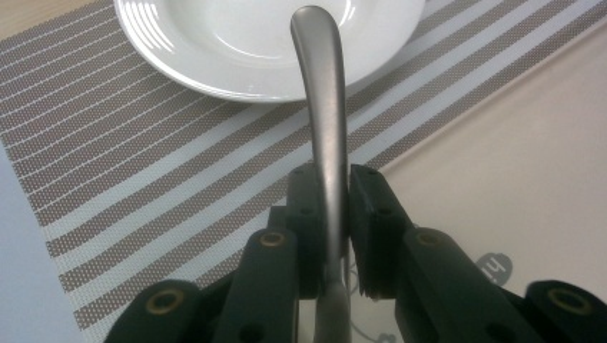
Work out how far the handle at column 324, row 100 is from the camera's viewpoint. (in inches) 3.8 in
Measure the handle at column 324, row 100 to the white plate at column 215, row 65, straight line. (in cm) 12.3 cm
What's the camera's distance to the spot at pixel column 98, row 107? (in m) 0.213 m
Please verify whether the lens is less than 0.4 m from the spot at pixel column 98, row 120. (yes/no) Yes
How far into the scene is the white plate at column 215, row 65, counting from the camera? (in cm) 19.4 cm
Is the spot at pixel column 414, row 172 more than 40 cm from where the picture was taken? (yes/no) No
